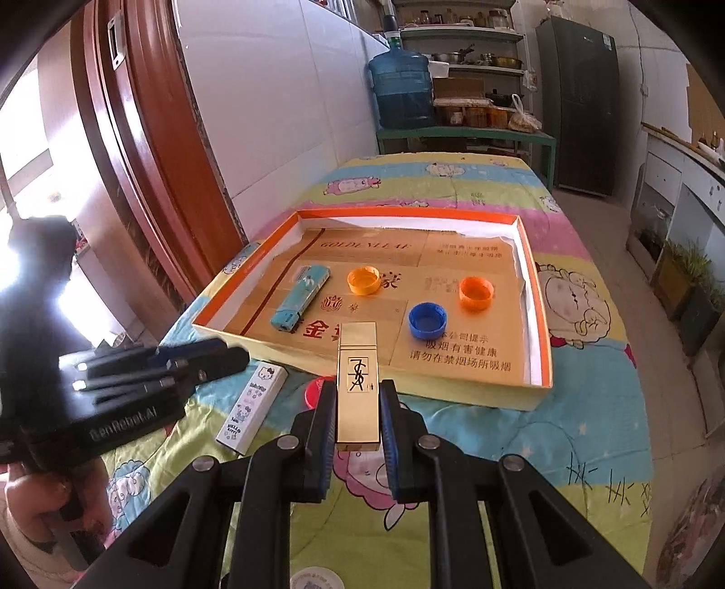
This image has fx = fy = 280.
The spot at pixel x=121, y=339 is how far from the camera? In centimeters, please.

108.2 centimeters.

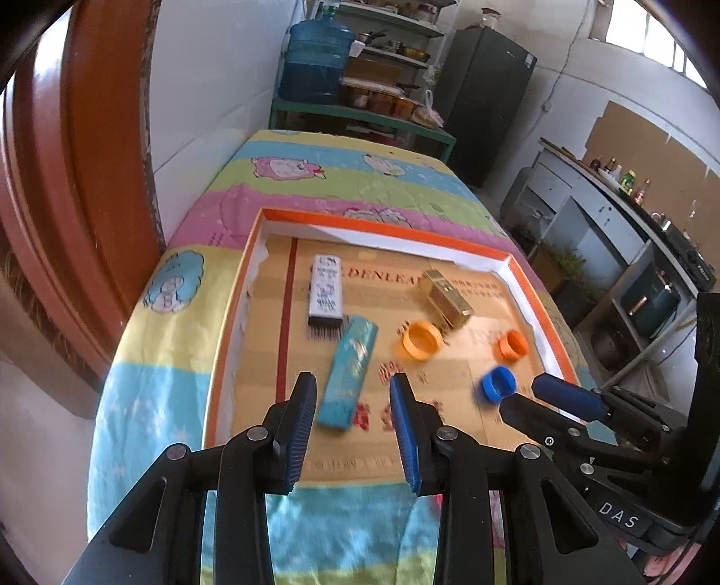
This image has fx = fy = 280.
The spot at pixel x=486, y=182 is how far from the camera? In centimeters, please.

218.3 centimeters.

